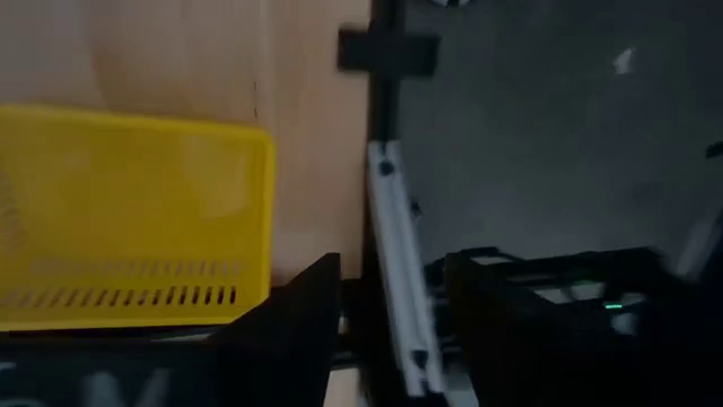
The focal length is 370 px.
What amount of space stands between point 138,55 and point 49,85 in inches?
1.89

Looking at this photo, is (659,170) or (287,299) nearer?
(287,299)

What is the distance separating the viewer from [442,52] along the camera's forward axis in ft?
0.767

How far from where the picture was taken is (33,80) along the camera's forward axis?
18.8 centimetres

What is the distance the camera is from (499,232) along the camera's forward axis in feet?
1.017

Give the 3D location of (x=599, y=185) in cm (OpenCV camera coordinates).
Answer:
(20.5, -1.8, 31.6)

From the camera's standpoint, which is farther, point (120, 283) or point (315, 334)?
point (120, 283)

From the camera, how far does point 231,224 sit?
0.245m

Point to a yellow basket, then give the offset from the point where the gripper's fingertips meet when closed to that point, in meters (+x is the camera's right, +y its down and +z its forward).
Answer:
[125,215], offset (-0.158, -0.014, 0.116)

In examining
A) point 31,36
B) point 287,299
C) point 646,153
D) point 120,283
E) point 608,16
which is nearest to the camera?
point 287,299

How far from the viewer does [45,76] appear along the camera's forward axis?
0.619ft

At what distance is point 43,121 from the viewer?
7.69 inches

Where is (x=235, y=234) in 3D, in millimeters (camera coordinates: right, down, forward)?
(-88, 19, 249)

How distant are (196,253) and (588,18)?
0.313 m

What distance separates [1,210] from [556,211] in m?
0.391

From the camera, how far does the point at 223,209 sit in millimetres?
240

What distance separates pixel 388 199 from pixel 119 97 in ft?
0.544

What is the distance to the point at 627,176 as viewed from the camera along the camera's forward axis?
0.320 m
